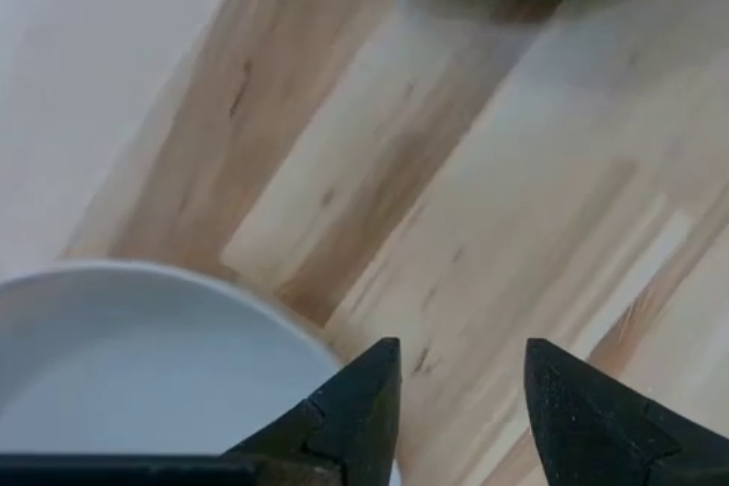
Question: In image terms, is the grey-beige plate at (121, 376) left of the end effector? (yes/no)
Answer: yes

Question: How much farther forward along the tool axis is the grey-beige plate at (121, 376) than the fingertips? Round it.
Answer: ~2 inches

